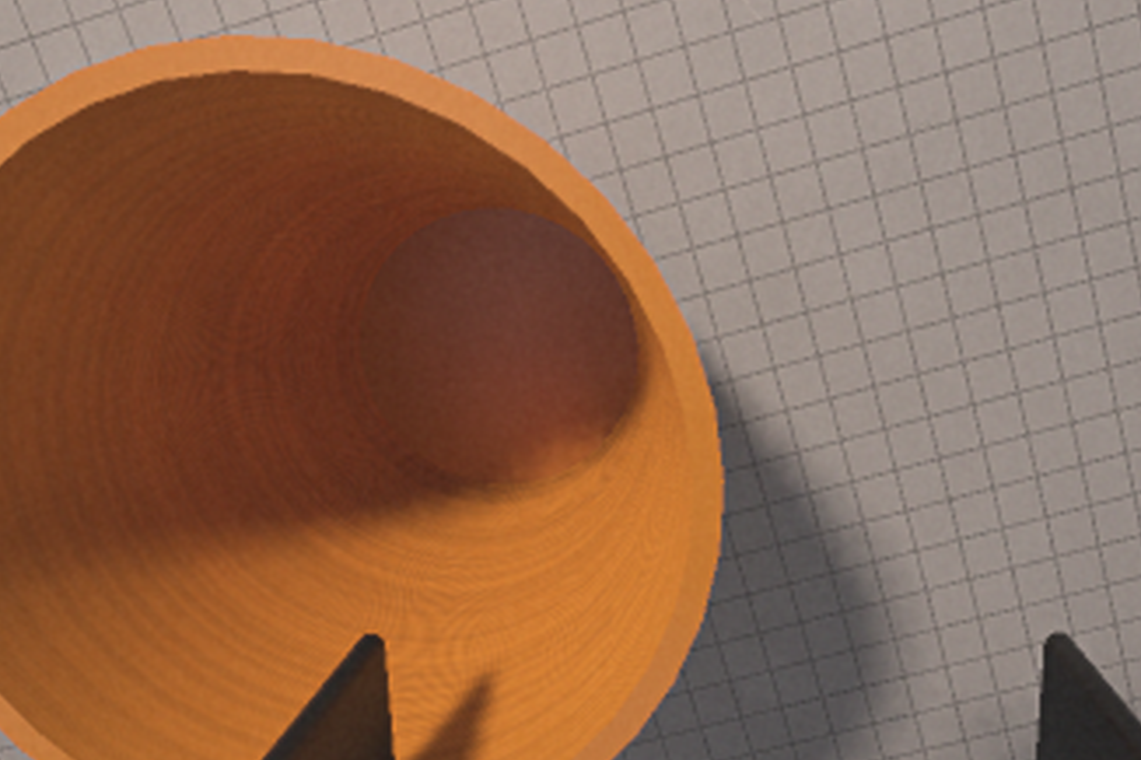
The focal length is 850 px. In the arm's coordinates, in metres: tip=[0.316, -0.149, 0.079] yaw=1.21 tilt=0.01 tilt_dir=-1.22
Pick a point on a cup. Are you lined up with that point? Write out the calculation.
Cup: pixel (292, 432)
Going straight down, the gripper lands at: (715, 481)
Offset right in the image ≈ -0.070 m
Offset up in the image ≈ 0.018 m
Image right, in the arm's axes = (cos(yaw), sin(yaw)) = (cos(1.21), sin(1.21)) = (0.353, 0.936)
Image up, in the arm's axes = (-sin(yaw), cos(yaw)) = (-0.936, 0.353)
Move = offset right · image right + offset up · image up = -0.070 · (0.353, 0.936) + 0.018 · (-0.936, 0.353) = (-0.042, -0.059) m
Target = tip + move = (0.316, -0.149) + (-0.042, -0.059) = (0.274, -0.208) m
Distance to move = √((-0.042)² + (-0.059)²) = 0.072 m
Lined up (within 0.02 m)? 0.072 ≥ 0.02, so no
